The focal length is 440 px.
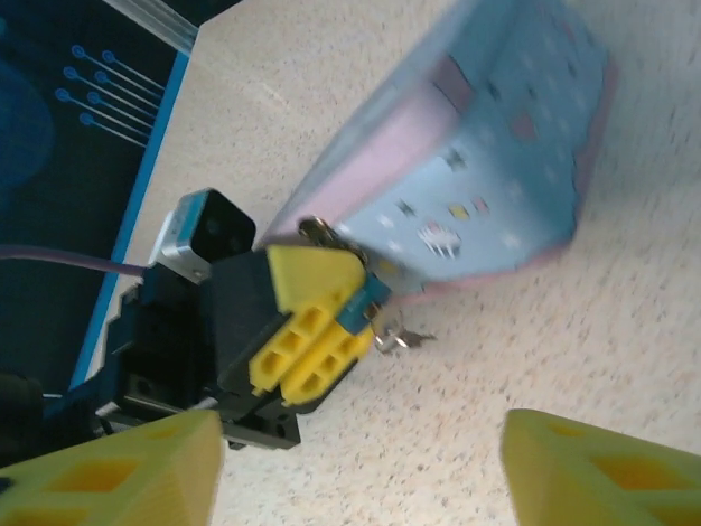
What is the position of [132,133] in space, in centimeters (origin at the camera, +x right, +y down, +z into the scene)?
(-36.8, -21.8, 74.1)

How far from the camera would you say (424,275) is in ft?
0.608

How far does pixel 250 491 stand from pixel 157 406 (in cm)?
24.0

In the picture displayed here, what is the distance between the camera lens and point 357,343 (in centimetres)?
19.7

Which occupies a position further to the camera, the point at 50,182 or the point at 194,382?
the point at 50,182

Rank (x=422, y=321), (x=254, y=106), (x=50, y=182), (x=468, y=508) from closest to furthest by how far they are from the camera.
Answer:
(x=468, y=508), (x=422, y=321), (x=254, y=106), (x=50, y=182)

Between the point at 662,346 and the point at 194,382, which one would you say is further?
the point at 662,346

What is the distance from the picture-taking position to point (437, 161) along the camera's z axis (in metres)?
0.145

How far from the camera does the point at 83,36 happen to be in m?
0.678

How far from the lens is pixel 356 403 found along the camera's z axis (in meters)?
0.320

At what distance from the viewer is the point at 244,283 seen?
18.1 centimetres

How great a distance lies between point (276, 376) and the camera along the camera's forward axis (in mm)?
176

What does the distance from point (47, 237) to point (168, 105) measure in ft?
0.945

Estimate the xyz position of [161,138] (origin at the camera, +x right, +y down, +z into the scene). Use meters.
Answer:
(-0.312, -0.207, 0.727)

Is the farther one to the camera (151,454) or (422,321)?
(422,321)

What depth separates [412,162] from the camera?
14.8 cm

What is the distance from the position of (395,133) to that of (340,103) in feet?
1.021

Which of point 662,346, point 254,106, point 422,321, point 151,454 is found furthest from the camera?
point 254,106

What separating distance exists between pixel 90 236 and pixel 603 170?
723 millimetres

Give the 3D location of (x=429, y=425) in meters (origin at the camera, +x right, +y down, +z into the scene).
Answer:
(0.051, 0.105, 0.279)

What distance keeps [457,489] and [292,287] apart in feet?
0.575

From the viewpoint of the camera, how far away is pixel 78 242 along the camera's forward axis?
0.692 m

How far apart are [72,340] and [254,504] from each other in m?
0.501
